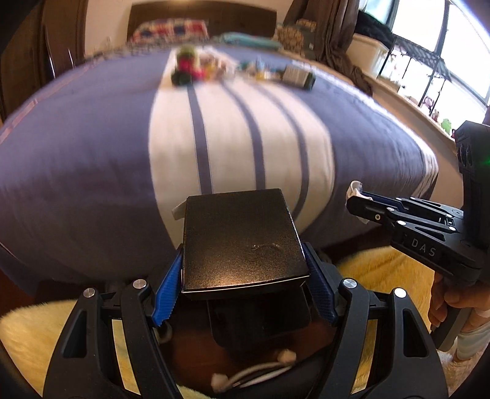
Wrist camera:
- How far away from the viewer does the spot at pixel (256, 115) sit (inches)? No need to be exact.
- About 7 in
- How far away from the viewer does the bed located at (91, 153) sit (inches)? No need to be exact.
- About 5 in
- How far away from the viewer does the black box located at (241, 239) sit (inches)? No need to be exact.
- About 4 in
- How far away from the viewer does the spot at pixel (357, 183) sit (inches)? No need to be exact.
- About 7 in
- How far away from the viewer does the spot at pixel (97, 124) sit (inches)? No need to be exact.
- About 5 in
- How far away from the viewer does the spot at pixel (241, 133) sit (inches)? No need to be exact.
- About 7 in
